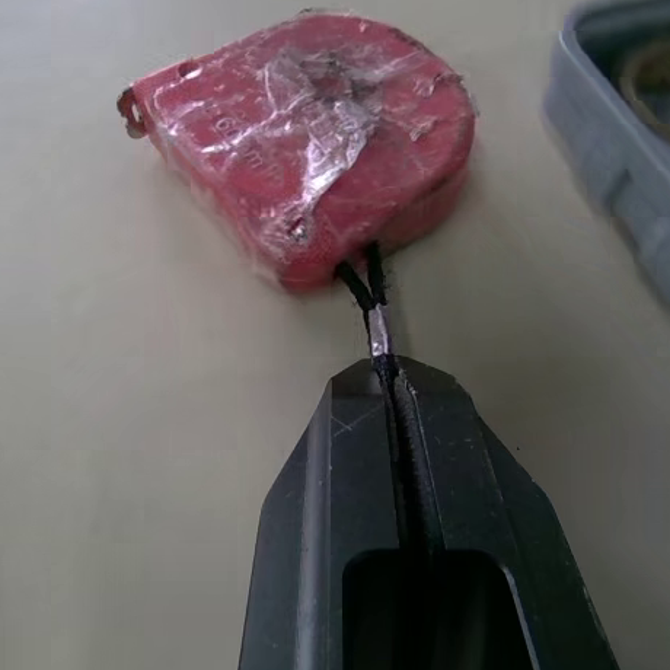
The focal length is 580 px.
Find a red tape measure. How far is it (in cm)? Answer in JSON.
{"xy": [302, 139], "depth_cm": 10.7}
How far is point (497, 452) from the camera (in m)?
0.072
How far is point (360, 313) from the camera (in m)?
0.104
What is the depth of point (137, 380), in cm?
9.9
